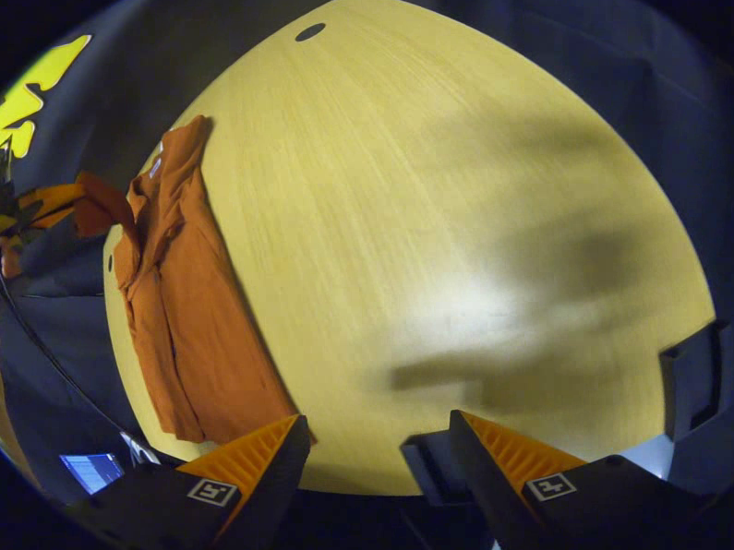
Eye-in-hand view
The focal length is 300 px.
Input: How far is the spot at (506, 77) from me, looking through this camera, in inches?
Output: 6.7 inches
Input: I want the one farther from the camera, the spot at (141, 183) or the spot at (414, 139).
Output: The spot at (141, 183)
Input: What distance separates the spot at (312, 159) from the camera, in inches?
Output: 10.3 inches
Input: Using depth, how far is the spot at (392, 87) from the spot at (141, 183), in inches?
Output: 23.7 inches
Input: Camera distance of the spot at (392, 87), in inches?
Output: 8.8 inches
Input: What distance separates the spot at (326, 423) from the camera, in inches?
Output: 9.2 inches
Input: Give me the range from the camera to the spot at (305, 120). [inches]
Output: 10.8 inches
